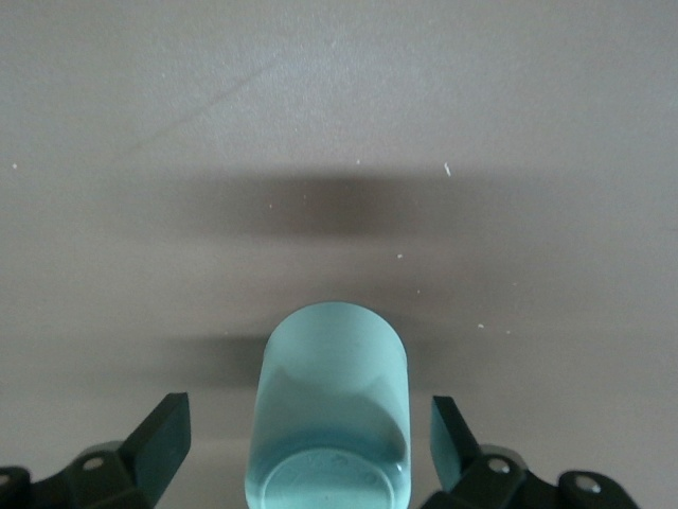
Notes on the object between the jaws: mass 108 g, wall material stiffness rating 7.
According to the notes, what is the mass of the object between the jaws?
The notes give its mass as 108 g.
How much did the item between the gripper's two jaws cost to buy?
The photo doesn't show what it cost, so I can't tell.
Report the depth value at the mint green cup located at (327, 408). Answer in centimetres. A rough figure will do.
In this image, the depth of the mint green cup located at (327, 408) is roughly 13 cm.
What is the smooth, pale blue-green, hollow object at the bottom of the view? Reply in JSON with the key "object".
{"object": "cup"}
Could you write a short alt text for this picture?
A pale turquoise cup sits between two black gripper jaws above a plain greyish surface.
